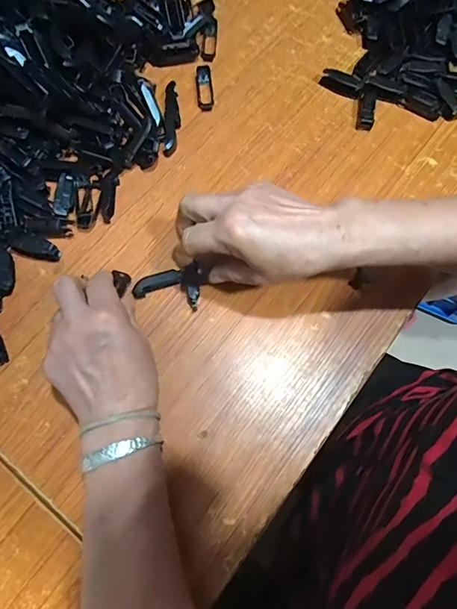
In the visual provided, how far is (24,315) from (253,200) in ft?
0.807

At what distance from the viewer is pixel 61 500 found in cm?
34.6

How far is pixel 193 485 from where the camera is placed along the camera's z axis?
351 millimetres

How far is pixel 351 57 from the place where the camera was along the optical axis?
1.627 feet

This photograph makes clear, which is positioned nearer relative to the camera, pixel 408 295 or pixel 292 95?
pixel 408 295

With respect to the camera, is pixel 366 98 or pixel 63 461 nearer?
pixel 63 461

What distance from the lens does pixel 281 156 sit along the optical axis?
1.497ft

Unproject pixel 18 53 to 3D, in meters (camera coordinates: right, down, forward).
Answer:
(-0.201, -0.240, 0.399)

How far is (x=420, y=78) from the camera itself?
0.467 metres

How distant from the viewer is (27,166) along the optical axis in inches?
16.03

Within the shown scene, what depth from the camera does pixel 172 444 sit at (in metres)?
0.359

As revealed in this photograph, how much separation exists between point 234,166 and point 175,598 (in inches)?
15.23

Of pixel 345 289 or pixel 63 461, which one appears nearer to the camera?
pixel 63 461

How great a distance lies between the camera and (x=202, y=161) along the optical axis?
1.501 feet

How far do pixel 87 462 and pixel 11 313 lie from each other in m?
0.183

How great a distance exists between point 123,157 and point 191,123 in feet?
0.290

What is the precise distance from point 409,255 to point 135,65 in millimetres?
385

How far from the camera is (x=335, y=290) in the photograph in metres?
0.406

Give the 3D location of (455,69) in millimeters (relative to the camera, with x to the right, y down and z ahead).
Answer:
(255, -264, 469)

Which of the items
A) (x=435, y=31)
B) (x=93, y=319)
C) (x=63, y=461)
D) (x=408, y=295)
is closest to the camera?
(x=93, y=319)

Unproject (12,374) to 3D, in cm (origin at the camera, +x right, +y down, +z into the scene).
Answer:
(-19.7, 6.3, 38.0)

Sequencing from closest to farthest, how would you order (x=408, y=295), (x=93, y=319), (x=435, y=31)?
(x=93, y=319)
(x=408, y=295)
(x=435, y=31)

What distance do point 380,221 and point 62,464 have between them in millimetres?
325
